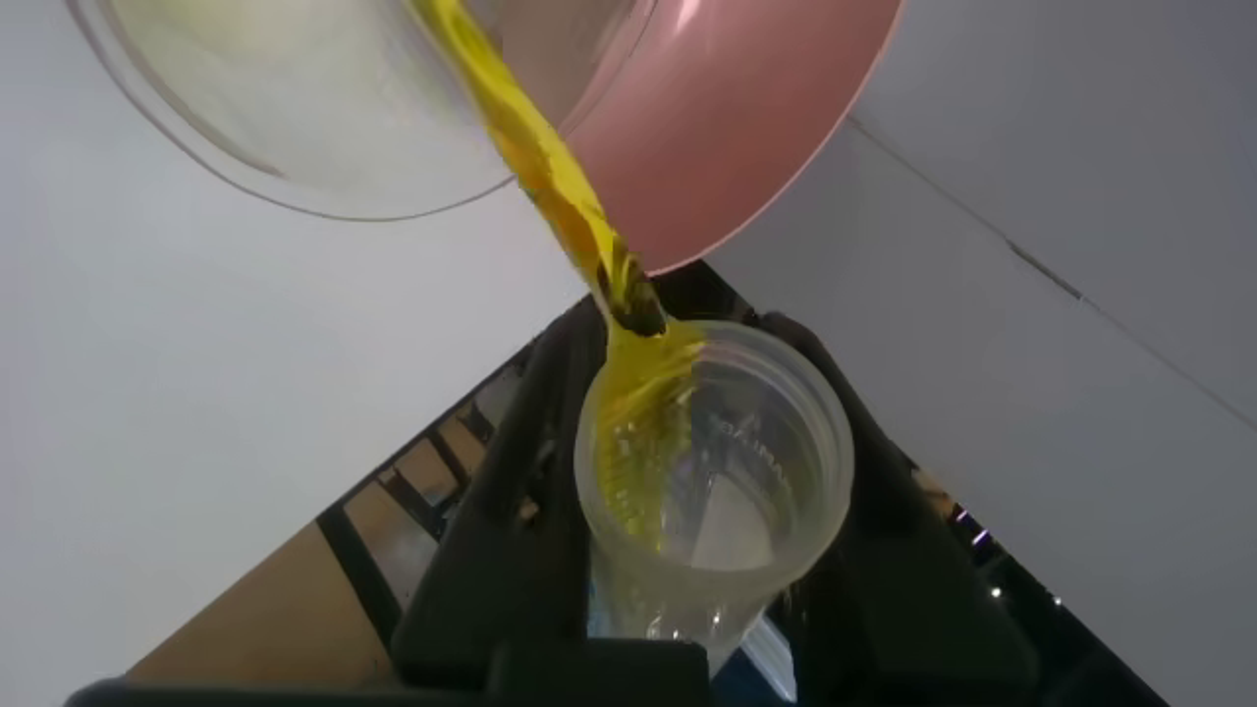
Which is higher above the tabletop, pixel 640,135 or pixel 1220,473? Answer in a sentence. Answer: It's pixel 1220,473.
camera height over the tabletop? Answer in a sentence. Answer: The camera is at 18.2 cm.
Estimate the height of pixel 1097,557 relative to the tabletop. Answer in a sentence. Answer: It's 32.1 cm up.
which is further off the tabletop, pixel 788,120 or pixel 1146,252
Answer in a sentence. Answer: It's pixel 1146,252.
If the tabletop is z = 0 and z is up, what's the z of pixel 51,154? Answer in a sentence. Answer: Its height is 0.0 cm.
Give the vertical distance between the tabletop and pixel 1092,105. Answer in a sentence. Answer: Its height is 13.4 cm.
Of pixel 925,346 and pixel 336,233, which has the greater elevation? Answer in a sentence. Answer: It's pixel 925,346.
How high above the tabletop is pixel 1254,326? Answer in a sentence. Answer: It's 24.3 cm up.
